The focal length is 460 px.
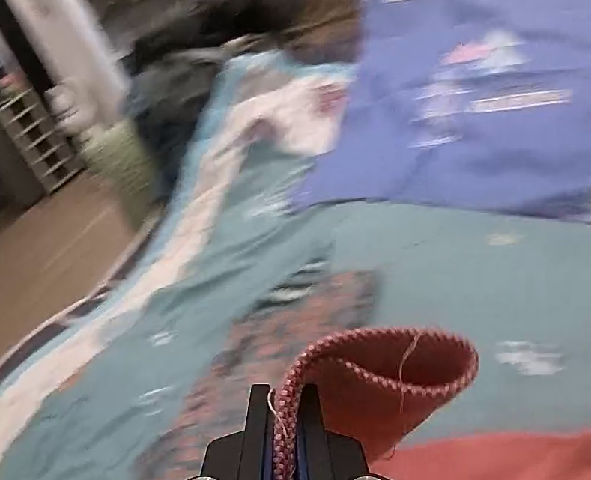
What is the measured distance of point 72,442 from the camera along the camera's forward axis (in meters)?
0.572

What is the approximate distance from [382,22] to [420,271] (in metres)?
0.743

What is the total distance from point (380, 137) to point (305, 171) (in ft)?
0.516

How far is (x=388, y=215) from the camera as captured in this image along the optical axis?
1.961ft

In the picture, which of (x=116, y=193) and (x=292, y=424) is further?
(x=116, y=193)

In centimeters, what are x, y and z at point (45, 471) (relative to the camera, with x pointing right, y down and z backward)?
(-36.9, 33.3, -54.4)

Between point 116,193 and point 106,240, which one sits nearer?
point 116,193

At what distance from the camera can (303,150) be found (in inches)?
36.86

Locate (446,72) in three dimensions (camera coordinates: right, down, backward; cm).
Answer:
(28.9, -32.5, -81.4)

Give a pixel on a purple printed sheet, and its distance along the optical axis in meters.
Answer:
[583, 69], 0.608 meters

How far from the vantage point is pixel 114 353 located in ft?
2.371

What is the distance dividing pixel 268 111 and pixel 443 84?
1.297 feet

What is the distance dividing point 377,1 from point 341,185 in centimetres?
53.8

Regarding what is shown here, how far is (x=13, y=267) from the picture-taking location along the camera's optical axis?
2.685 metres

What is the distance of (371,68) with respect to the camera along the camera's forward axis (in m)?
0.961

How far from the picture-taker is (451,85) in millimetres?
788

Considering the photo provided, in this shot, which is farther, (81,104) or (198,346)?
(81,104)

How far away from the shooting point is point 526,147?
1.978 ft
